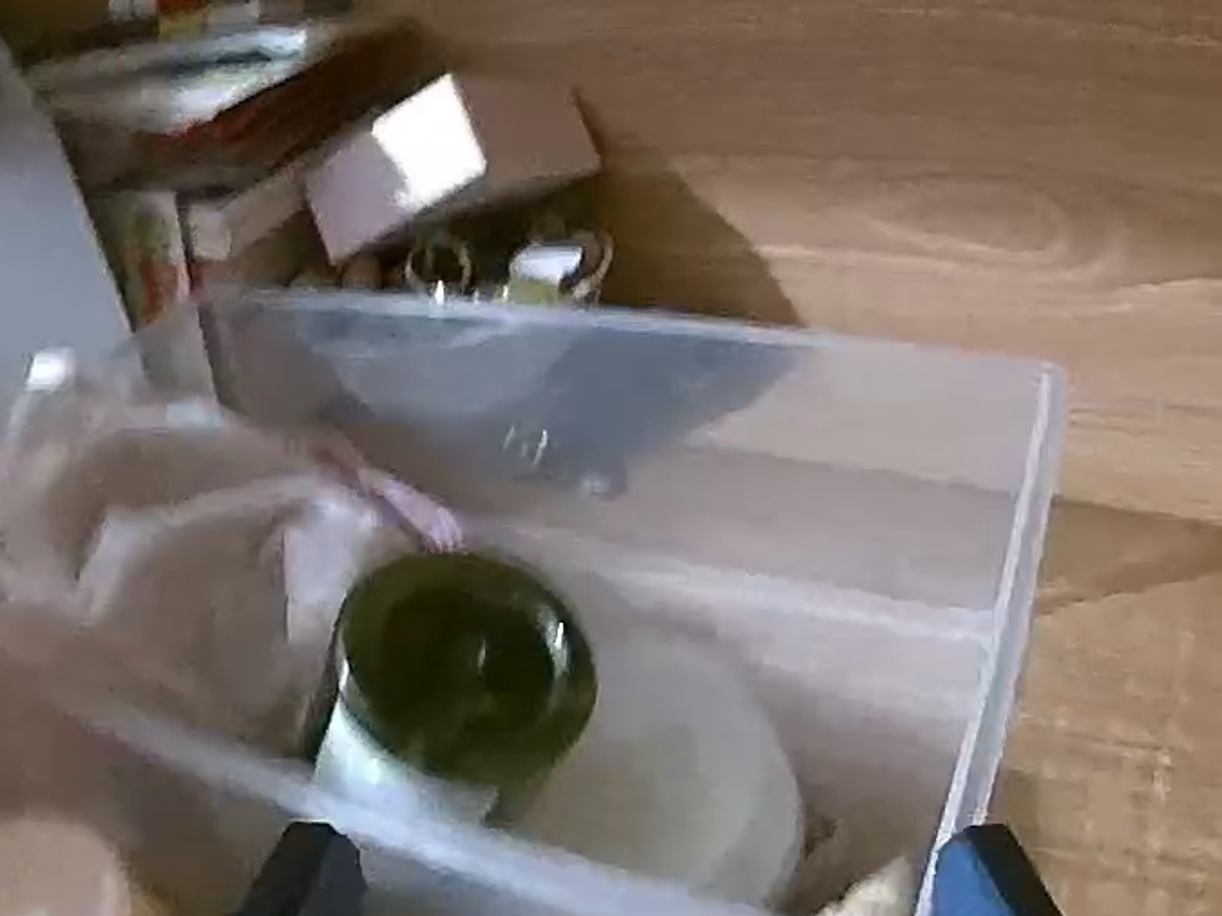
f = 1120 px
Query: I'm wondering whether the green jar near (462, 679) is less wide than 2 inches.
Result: Yes.
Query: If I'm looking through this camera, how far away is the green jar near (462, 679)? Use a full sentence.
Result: The green jar near (462, 679) has a depth from the camera of 0.164 metres.
